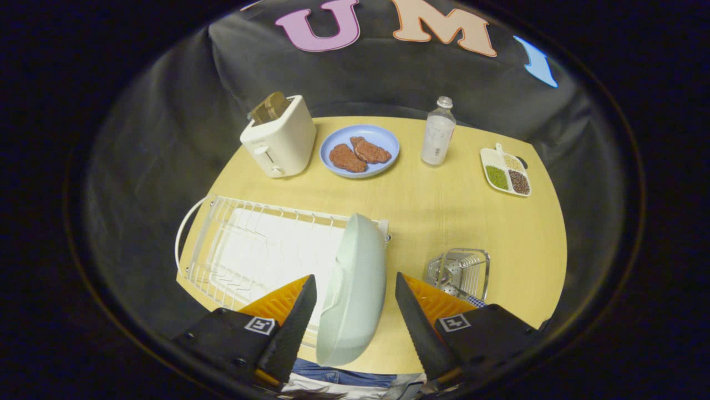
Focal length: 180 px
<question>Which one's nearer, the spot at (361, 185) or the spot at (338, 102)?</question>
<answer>The spot at (361, 185).</answer>
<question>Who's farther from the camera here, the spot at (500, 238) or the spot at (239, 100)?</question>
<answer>The spot at (239, 100).</answer>
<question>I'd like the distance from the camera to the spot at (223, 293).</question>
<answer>276 millimeters.</answer>
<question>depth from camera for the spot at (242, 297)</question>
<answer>277 millimeters.</answer>
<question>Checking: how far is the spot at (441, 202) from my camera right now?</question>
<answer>357 millimeters.</answer>
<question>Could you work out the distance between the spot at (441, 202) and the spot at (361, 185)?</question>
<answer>179 millimeters.</answer>
